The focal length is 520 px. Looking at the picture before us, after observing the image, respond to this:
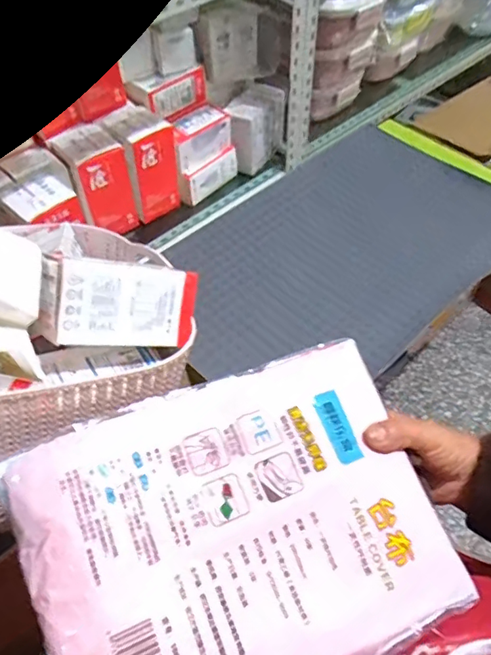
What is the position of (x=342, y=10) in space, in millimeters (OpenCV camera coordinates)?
(165, -538, 878)

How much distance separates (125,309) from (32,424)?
0.400ft

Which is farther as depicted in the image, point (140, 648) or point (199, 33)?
point (199, 33)

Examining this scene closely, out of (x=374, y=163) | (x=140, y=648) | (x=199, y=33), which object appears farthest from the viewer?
(x=374, y=163)

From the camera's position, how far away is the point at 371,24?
935 mm

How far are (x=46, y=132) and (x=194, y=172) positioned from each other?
0.792ft

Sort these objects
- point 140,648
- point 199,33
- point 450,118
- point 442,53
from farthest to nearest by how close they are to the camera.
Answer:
point 450,118 > point 442,53 > point 199,33 > point 140,648

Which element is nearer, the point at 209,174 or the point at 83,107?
the point at 83,107

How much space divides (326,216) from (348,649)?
1002 millimetres

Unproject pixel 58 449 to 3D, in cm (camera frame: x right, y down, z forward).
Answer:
(-11.9, 7.8, 33.0)

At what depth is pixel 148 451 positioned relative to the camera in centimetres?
34.2

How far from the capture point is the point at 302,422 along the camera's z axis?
370 millimetres

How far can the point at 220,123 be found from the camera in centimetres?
88.3

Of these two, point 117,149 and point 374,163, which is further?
point 374,163

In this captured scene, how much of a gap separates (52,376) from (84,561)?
196 millimetres

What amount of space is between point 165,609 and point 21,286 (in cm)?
26.7

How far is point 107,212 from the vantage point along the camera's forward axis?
2.731 ft

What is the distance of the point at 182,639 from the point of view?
0.984ft

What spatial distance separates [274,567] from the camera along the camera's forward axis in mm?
329

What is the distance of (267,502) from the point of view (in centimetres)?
34.3

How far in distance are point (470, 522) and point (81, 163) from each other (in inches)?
26.24

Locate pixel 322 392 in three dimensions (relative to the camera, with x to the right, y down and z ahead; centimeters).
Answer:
(5.8, 4.9, 38.8)

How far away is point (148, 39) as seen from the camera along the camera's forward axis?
2.646 ft
